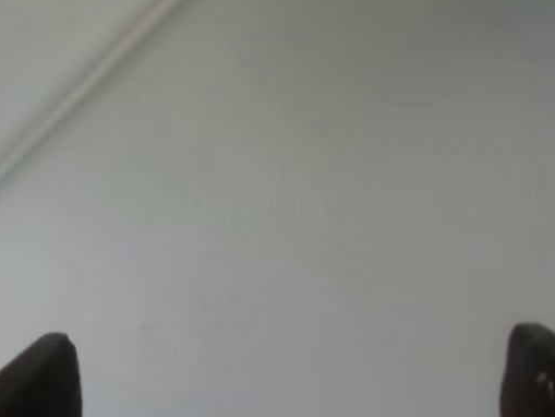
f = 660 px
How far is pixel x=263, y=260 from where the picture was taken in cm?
Estimated at 19.1 cm.

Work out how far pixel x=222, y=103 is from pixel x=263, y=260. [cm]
Best guess: 4.7 cm.

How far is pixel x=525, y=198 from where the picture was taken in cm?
Looks like 18.5 cm.

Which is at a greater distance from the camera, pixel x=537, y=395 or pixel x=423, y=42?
Probably pixel x=423, y=42.

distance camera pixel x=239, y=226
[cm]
It's about 18.7 cm away.

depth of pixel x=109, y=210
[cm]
18.6 cm, roughly.

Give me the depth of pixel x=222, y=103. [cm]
It's 17.6 cm away.

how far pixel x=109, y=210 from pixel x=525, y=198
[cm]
~11.5 cm

